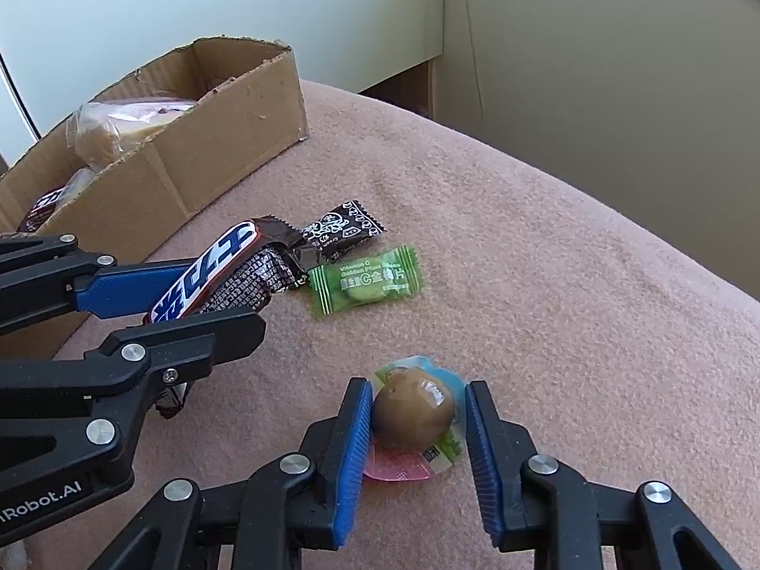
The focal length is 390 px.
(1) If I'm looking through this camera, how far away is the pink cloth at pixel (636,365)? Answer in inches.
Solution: Close to 5.4 in.
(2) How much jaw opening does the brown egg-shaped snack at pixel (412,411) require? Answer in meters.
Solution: My estimate is 0.022 m.
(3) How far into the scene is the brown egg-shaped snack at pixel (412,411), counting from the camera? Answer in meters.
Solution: The camera is 0.107 m from the brown egg-shaped snack at pixel (412,411).
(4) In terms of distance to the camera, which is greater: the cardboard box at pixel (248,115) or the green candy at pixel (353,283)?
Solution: The more distant is the cardboard box.
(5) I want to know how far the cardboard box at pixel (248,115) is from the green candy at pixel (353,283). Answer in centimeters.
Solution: Looks like 12.0 cm.
